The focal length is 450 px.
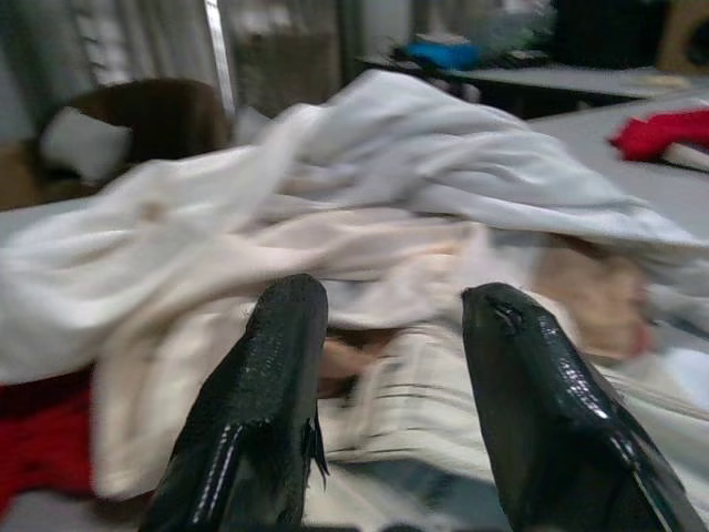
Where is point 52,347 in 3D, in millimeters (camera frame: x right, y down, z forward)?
(-136, 35, 198)

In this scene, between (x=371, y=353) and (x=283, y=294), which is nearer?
(x=283, y=294)

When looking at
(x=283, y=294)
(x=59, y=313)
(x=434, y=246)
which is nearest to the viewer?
(x=283, y=294)

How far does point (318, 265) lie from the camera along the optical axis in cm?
24.6

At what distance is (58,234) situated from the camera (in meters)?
0.237

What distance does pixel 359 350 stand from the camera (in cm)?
22.6

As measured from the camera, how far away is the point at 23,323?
0.195 m

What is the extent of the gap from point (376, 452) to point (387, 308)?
81mm

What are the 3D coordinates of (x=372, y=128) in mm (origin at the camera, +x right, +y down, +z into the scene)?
(8, -86, 280)

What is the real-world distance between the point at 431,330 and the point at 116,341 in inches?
5.84

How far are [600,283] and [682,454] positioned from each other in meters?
0.121

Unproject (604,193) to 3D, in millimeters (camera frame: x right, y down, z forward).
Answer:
(164, -50, 304)

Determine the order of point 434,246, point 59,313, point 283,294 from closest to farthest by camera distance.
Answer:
1. point 283,294
2. point 59,313
3. point 434,246

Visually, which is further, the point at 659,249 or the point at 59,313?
the point at 659,249

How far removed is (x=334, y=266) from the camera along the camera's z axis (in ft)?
0.835

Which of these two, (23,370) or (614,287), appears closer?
(23,370)

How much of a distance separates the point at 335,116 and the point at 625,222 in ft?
0.658

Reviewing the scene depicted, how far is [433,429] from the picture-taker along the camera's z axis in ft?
0.577

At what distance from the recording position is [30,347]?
19.7 cm

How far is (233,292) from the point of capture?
0.222 m

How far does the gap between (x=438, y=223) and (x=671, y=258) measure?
6.79 inches

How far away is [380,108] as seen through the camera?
0.914ft

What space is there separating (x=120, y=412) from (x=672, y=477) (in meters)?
0.198
